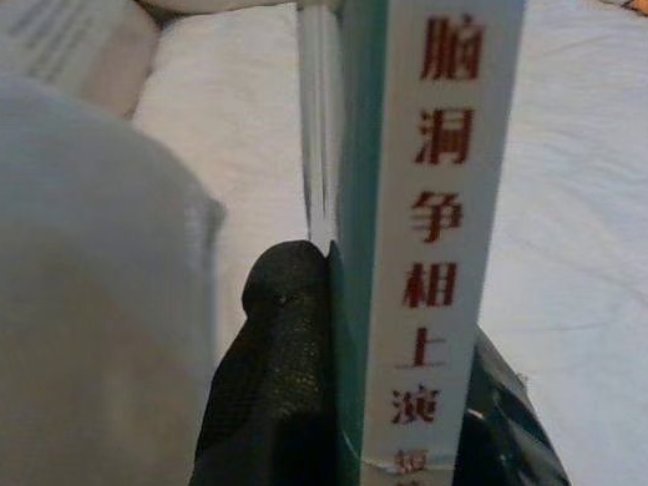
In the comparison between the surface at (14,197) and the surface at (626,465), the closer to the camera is the surface at (14,197).
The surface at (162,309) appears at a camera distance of 26.6 cm.
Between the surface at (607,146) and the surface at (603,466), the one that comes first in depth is the surface at (603,466).
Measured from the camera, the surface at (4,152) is 25.0 cm away.
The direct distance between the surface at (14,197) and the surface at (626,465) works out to 33.9 cm.
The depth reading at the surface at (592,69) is 63.4 cm.
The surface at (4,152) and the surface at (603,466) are 35.2 cm apart.
